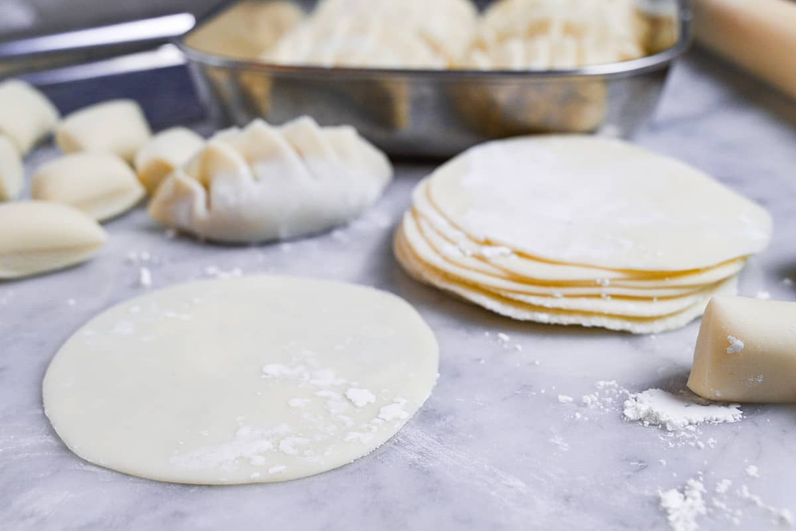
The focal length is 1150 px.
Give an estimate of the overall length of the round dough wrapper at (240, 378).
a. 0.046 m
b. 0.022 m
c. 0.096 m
c
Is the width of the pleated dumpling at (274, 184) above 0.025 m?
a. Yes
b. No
a
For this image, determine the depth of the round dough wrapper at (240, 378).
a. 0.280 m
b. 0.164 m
a
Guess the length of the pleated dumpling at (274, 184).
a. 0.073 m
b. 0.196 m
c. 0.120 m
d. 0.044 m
a
